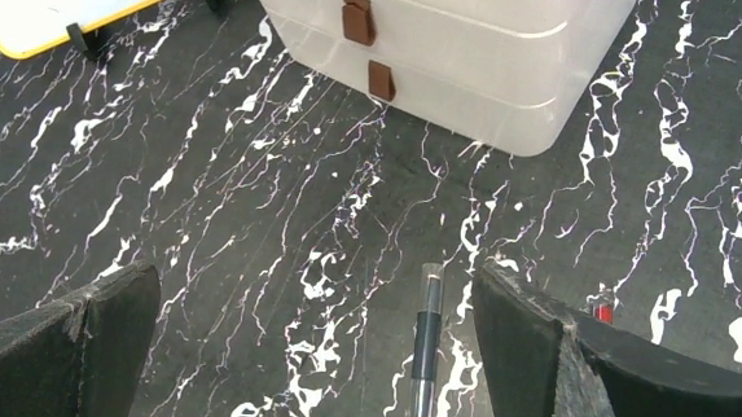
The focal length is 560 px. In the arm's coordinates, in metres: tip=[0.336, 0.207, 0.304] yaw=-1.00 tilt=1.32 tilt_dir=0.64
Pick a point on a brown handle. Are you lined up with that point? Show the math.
Brown handle: pixel (358, 17)
Where the gripper would land if it went straight down: (439, 395)
Error right in the image ≈ -0.020 m
Error up in the image ≈ 0.237 m
Image right, in the arm's axes = (cos(yaw), sin(yaw)) = (cos(-1.00), sin(-1.00)) = (0.540, -0.841)
Image up, in the arm's axes = (-sin(yaw), cos(yaw)) = (0.841, 0.540)
Move = error right · image right + error up · image up = -0.020 · (0.540, -0.841) + 0.237 · (0.841, 0.540) = (0.189, 0.145) m
New position = tip + move = (0.336, 0.207) + (0.189, 0.145) = (0.525, 0.352) m
Length of the move = √(0.189² + 0.145²) = 0.238 m
Lined up (within 0.02 m)? 0.238 ≥ 0.02, so no
